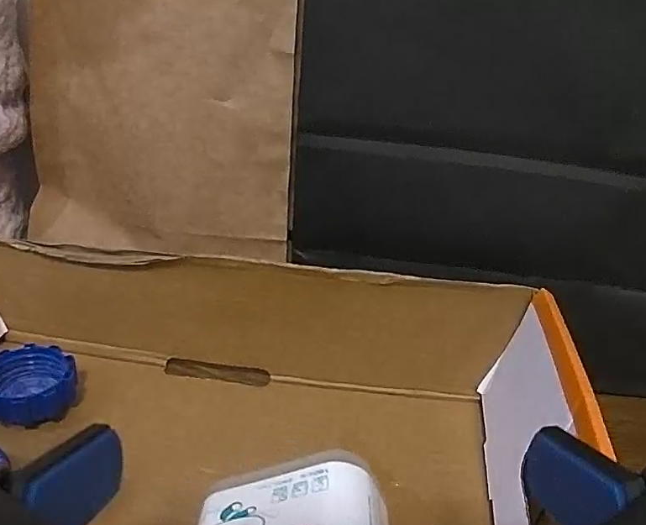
From the lens, the brown paper bag @ x=167, y=72 is about 36 cm away.
Looking through the camera, the black paper bag @ x=545, y=81 is about 28 cm away.
The camera sees the ribbed blue cap @ x=26, y=385 at a depth of 29 cm.
From the camera's viewpoint, the closer of the spot at x=600, y=113 and the spot at x=214, y=230 is the spot at x=600, y=113.
Of the spot at x=534, y=483 and the open cardboard box @ x=243, y=291, the camera is farther from the open cardboard box @ x=243, y=291.
The nearer to the camera, of the spot at x=478, y=207 and the spot at x=586, y=448, is the spot at x=586, y=448.
Going straight from the open cardboard box @ x=243, y=291 to the ribbed blue cap @ x=26, y=385 covers 12 cm.
The estimated depth of the spot at x=238, y=334 from the camera is 33 cm.
